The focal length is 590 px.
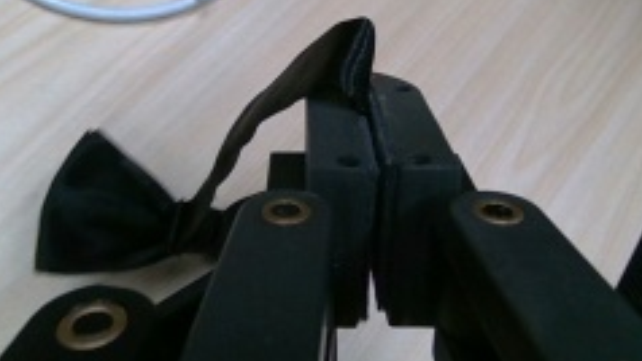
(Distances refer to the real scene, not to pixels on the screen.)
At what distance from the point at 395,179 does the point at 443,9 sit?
0.233 metres

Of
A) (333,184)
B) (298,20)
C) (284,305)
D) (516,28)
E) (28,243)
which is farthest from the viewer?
(516,28)

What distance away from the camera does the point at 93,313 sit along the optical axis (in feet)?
0.211

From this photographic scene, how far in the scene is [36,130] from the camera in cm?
22.9

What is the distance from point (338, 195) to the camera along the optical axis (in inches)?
3.46

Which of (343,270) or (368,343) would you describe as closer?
(343,270)

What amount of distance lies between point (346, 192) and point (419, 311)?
21 millimetres

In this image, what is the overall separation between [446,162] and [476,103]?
205mm

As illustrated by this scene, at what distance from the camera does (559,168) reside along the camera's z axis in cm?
28.0

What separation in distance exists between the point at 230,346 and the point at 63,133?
20.1 centimetres

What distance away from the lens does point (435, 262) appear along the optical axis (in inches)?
3.45

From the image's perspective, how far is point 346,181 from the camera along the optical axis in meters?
0.088

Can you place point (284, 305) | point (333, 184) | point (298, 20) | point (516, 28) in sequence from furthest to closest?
point (516, 28)
point (298, 20)
point (333, 184)
point (284, 305)

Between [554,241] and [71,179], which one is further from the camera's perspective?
[71,179]

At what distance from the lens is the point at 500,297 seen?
0.064 meters

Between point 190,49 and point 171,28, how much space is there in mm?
14

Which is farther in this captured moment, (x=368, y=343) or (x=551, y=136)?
(x=551, y=136)

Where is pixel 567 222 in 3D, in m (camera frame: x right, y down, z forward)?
(0.113, 0.019, 0.272)

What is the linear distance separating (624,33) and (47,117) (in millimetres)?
299

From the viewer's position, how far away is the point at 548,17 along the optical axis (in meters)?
0.312

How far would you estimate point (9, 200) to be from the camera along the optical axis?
0.219 metres

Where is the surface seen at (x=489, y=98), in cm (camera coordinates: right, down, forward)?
(8.3, -4.0, 28.5)

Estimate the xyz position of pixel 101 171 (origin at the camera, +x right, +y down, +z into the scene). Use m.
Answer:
(-0.083, -0.004, 0.220)
